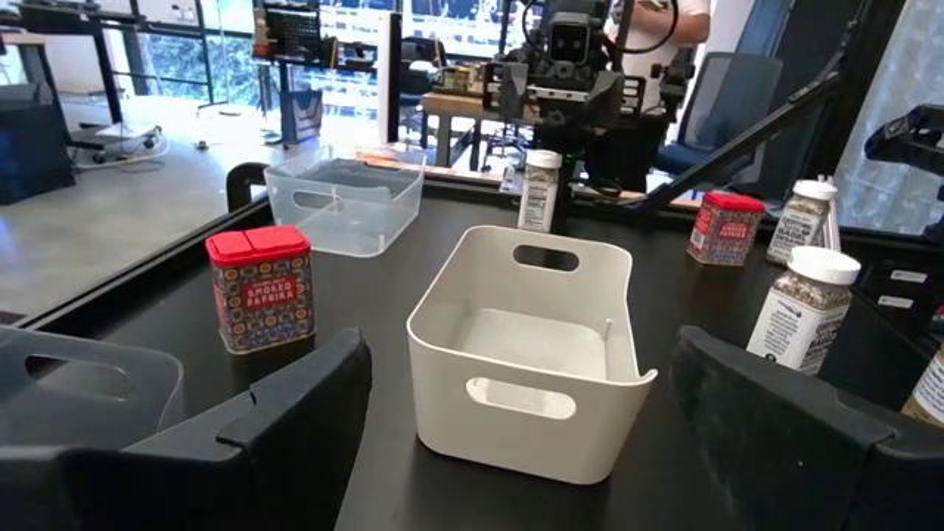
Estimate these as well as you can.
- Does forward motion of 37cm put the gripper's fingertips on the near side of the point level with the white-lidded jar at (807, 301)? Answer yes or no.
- no
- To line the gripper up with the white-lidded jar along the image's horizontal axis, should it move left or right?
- right
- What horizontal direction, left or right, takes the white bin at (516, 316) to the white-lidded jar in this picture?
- right
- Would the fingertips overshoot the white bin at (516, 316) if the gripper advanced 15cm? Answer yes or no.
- no
